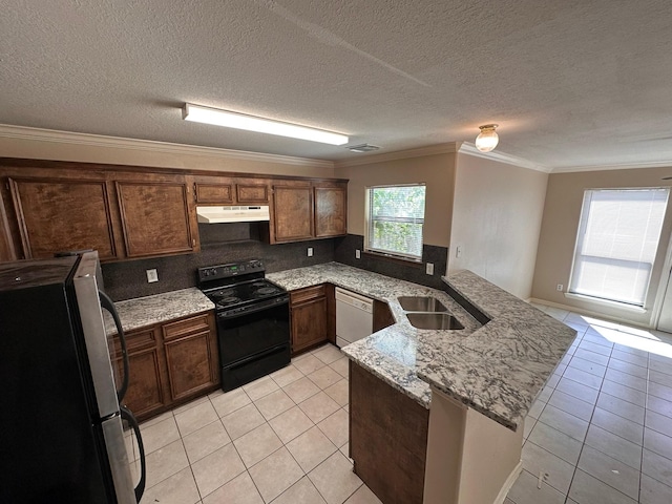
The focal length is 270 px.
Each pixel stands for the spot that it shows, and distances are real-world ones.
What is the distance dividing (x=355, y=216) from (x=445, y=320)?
1899 mm

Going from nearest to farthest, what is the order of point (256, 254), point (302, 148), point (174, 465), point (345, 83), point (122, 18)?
point (122, 18) → point (345, 83) → point (174, 465) → point (302, 148) → point (256, 254)

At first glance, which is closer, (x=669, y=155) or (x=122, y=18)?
(x=122, y=18)

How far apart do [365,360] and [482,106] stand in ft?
5.49

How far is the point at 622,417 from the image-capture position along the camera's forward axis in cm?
237

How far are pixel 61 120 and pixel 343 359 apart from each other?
10.6ft

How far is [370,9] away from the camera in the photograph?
0.78 m

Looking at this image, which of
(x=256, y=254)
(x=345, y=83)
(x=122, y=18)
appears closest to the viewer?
(x=122, y=18)

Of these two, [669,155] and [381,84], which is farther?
[669,155]

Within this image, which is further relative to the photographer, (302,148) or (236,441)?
(302,148)

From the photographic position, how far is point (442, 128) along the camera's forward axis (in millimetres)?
2086

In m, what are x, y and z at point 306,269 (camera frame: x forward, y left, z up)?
(3.81, 0.43, -0.25)

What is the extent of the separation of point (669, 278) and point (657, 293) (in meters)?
0.25

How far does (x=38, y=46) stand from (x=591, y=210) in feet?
20.0

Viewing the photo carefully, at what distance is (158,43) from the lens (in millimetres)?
930

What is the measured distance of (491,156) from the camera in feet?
10.1

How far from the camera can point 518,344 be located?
50.2 inches

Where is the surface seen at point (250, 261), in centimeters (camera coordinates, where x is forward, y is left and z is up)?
(326, 105, -12)

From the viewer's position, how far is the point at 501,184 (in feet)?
11.1

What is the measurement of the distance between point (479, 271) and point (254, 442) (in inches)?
118

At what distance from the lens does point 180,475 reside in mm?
1876

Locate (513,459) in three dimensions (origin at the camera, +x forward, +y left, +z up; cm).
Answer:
(180, -120, -140)

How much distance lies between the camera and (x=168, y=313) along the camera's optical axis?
2328 millimetres
